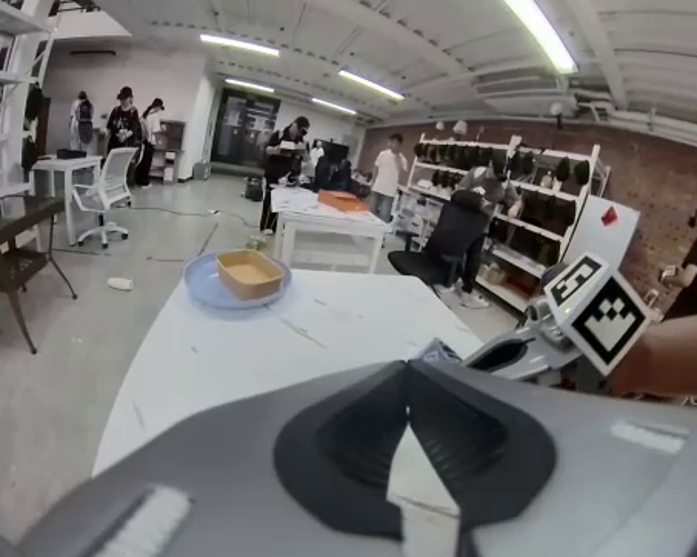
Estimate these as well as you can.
For this image, determine the depth of the spot at x=431, y=274. 5 ft
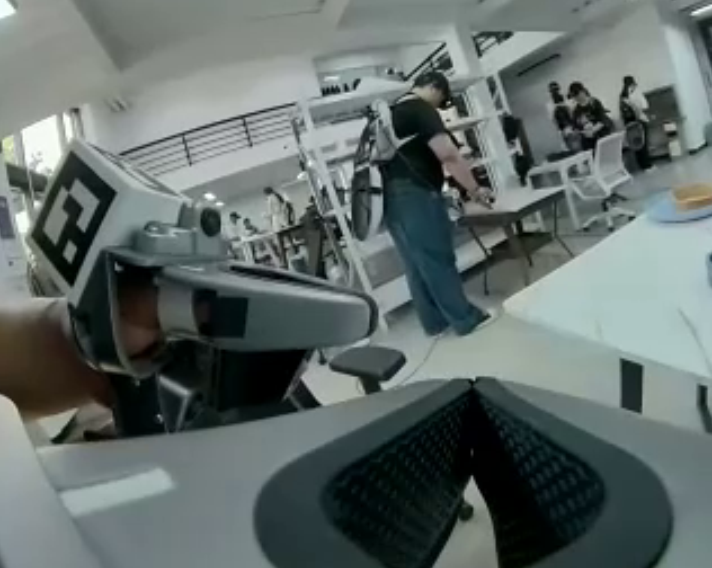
For this image, determine the depth of the spot at x=629, y=203. 9 ft
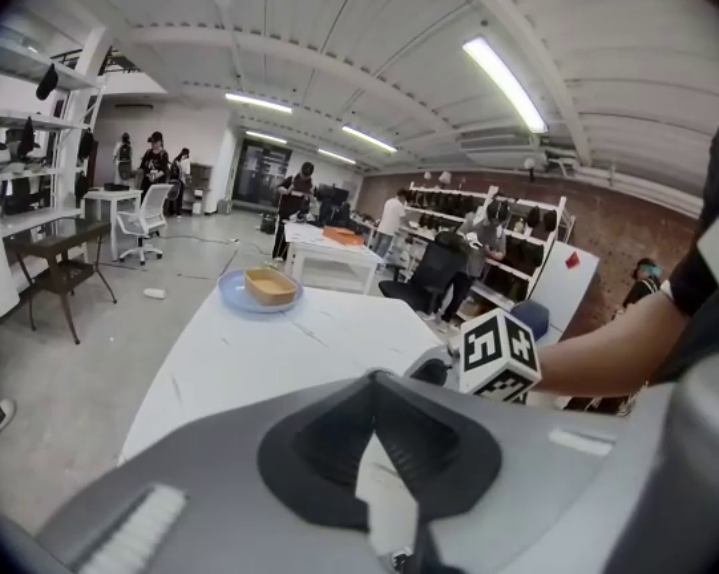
For this image, determine the depth of the spot at x=214, y=250. 8 ft
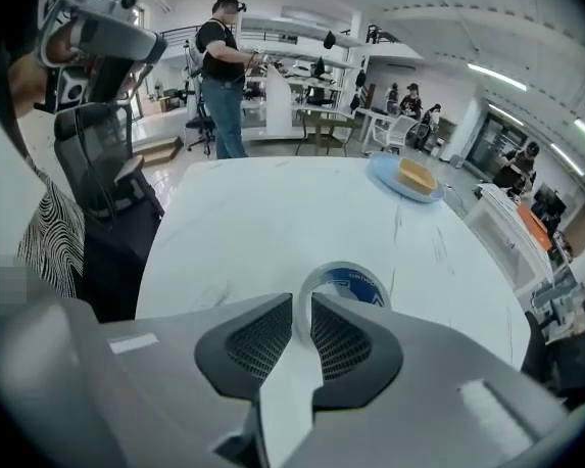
For this image, determine the depth of the spot at x=258, y=135. 7 ft
